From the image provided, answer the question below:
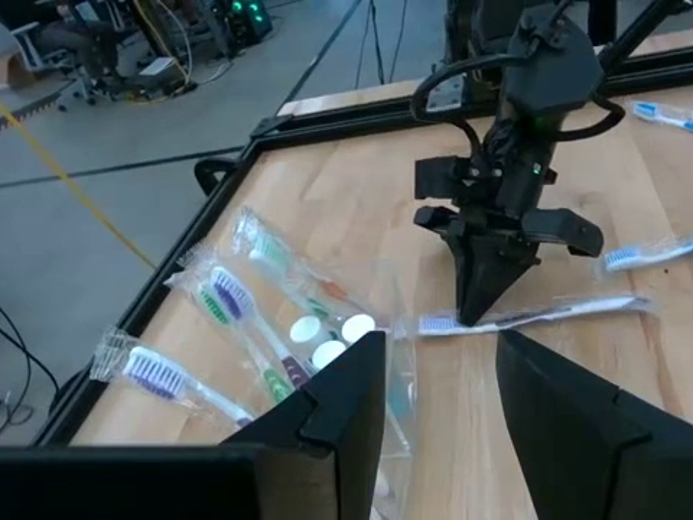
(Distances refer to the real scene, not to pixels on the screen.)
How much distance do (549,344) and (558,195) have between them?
196mm

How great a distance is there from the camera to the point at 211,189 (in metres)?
0.743

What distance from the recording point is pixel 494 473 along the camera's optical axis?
11.66 inches

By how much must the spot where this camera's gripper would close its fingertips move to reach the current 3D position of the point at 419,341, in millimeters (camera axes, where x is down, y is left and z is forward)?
(50, -42, 289)

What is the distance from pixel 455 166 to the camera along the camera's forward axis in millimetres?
329

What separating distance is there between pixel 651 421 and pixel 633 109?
0.619 m

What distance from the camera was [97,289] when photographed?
7.567 feet

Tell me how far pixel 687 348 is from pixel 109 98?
17.399 feet

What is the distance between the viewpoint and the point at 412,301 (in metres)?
0.433

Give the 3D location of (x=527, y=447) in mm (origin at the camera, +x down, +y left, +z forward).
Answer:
(35, -34, 84)

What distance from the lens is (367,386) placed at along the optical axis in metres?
0.078

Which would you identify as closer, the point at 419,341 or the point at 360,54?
the point at 419,341

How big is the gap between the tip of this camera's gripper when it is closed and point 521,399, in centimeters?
2.5

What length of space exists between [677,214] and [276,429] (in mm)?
470

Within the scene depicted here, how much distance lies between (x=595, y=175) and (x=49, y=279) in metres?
2.692

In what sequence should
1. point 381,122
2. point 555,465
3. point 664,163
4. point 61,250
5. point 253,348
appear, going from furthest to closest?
point 61,250 > point 381,122 > point 664,163 > point 253,348 > point 555,465

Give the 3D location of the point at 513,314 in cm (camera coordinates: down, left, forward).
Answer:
(4.6, -14.1, 38.2)

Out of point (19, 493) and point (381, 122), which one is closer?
point (19, 493)

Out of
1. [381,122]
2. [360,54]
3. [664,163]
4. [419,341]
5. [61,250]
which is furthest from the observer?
[360,54]

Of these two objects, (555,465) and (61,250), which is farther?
(61,250)

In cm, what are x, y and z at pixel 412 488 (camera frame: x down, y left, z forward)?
(15.3, -4.4, 30.8)

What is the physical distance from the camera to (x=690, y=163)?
1.465 ft

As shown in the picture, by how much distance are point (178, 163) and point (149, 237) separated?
30.20 inches

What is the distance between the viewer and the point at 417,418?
344mm

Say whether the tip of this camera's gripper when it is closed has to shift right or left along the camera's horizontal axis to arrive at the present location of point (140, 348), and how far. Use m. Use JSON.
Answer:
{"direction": "left", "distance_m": 0.122}

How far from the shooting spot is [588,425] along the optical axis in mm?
62

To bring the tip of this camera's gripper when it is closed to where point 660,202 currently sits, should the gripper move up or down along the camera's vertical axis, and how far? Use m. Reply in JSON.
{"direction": "up", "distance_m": 0.076}
